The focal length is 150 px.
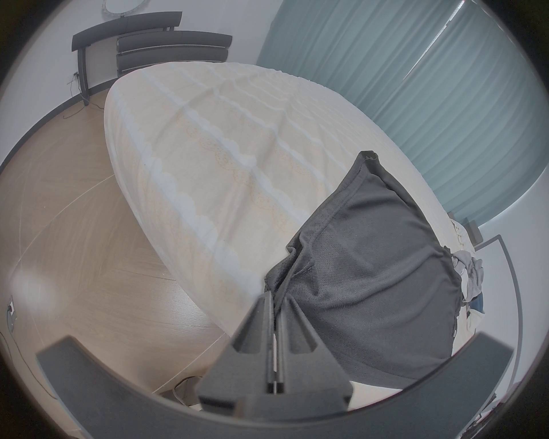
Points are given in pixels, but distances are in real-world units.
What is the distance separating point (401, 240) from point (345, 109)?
715 mm

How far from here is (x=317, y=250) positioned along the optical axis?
0.425 feet

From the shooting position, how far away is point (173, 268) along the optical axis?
0.419 ft

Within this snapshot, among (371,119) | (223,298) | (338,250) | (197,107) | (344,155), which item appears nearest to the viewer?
(223,298)

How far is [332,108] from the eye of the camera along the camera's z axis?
0.452 metres

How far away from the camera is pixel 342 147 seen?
0.272 m

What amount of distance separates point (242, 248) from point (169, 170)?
0.099m

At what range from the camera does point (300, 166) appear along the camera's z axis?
0.593 ft

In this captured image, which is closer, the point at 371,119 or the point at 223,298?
the point at 223,298

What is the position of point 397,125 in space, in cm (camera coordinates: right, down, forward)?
(114.3, -87.3, 97.4)

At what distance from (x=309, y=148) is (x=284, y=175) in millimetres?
90

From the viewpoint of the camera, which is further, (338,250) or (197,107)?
(197,107)

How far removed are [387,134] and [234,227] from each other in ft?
5.562

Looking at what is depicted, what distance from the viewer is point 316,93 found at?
505 millimetres

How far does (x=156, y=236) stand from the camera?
4.78 inches

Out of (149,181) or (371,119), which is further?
(371,119)

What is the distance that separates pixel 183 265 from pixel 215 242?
0.038 m

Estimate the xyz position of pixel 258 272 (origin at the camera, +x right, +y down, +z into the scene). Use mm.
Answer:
(-11, 40, 107)

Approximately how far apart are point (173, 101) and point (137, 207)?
0.521 feet

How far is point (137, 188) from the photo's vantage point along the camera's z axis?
0.115 m

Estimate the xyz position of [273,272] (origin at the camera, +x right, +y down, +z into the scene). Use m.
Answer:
(0.000, 0.038, 0.104)

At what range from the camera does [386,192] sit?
23.3cm

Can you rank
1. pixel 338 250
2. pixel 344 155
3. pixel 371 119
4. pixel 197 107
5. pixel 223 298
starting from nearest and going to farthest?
1. pixel 223 298
2. pixel 338 250
3. pixel 197 107
4. pixel 344 155
5. pixel 371 119
